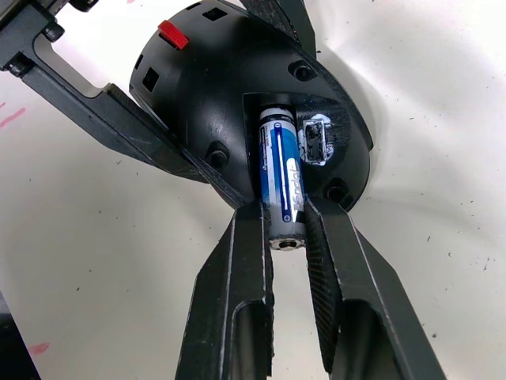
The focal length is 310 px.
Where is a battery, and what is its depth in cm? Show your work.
Location: (281, 186)
Edge pixels: (261, 179), (300, 176)
Span in the image = √((300 − 261)² + (179 − 176)²) = 39 px
True span ≈ 1.3 cm
Depth = focal length × true span / span in the image = 310 × 1.3 / 39 = 10.3 cm
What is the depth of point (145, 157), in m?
0.114
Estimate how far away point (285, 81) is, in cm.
11.1
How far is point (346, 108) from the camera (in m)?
0.112
